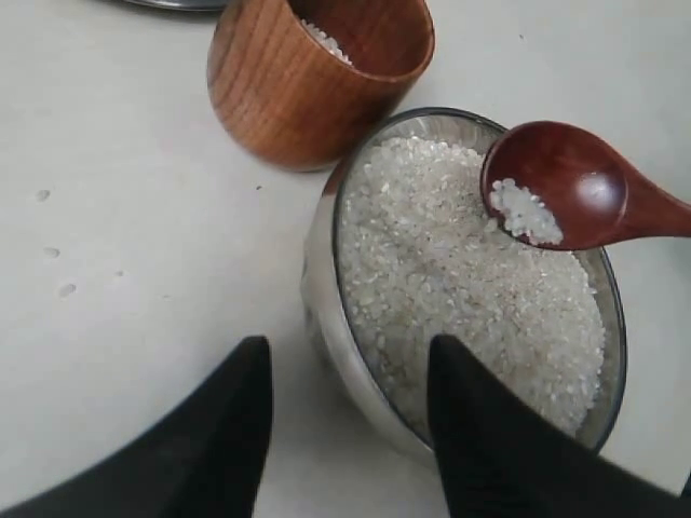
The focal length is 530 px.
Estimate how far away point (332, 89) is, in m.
0.18
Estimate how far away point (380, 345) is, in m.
0.16
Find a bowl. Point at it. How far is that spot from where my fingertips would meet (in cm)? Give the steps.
Where the fingertips would meet: pixel (351, 376), depth ≈ 12.0 cm
Bowl: pixel (296, 105), depth ≈ 18.5 cm
Forward = object depth - fingertip depth = 18.5 - 12.0 = 6.5 cm
Right of the fingertips ≈ -1.8 cm
Down from the fingertips ≈ -7.7 cm
Distance = sqrt(forward^2 + right^2 + down^2) = sqrt(6.5^2 + (-1.8)^2 + (-7.7)^2) = 10.2 cm
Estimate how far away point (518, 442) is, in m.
0.07
